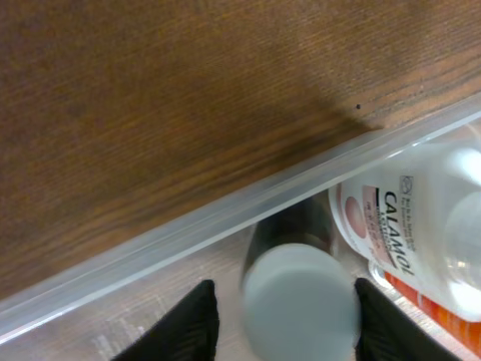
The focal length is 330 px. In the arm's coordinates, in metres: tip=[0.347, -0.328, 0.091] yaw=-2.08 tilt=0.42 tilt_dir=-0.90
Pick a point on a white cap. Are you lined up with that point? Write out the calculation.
White cap: at (301, 315)
Spot straight below the gripper: (283, 296)
Gap right in the picture: about 0.003 m
Gap up in the picture: about 0.001 m
Picture right, in the arm's axes = (cos(yaw), sin(yaw)) = (cos(-2.08), sin(-2.08)) = (-0.487, -0.873)
Picture up, in the arm's axes = (-sin(yaw), cos(yaw)) = (0.873, -0.487)
Move = gap right * picture right + gap up * picture up = 0.003 * (-0.487, -0.873) + 0.001 * (0.873, -0.487) = (-0.001, -0.003) m
Goal = tip + move = (0.347, -0.328) + (-0.001, -0.003) = (0.346, -0.331) m
Distance to move = sqrt((-0.001)^2 + (-0.003)^2) = 0.003 m
Lined up (within 0.02 m)? 0.003 < 0.02, so yes
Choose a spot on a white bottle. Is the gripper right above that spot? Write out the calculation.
White bottle: at (425, 217)
Spot straight below the gripper: (283, 296)
Gap right in the picture: about 0.048 m
Gap up in the picture: about 0.021 m
Picture right, in the arm's axes = (cos(yaw), sin(yaw)) = (cos(-2.08), sin(-2.08)) = (-0.487, -0.873)
Picture up, in the arm's axes = (-sin(yaw), cos(yaw)) = (0.873, -0.487)
Move = gap right * picture right + gap up * picture up = 0.048 * (-0.487, -0.873) + 0.021 * (0.873, -0.487) = (-0.005, -0.052) m
Goal = tip + move = (0.347, -0.328) + (-0.005, -0.052) = (0.342, -0.380) m
Distance to move = sqrt((-0.005)^2 + (-0.052)^2) = 0.052 m
Lined up (within 0.02 m)? 0.052 >= 0.02, so no
